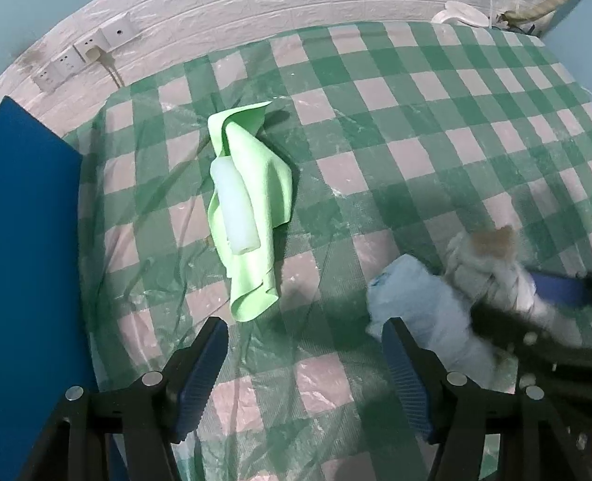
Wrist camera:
Using depth, how far is the point at (388, 107) from the point at (253, 478)?
29.9 cm.
Would you say the point at (388, 107) or the point at (309, 304) is farther from the camera?
The point at (388, 107).
Measure the straight-line distance from the point at (467, 73) to the point at (385, 367).
29.4 cm.
What depth does the camera see the point at (119, 143) at?
21.2 cm.
How far back from the lens is the point at (385, 367)?
16.0 cm.
Does the point at (253, 478) lie beyond 30 cm of the camera? Yes or no?
No.
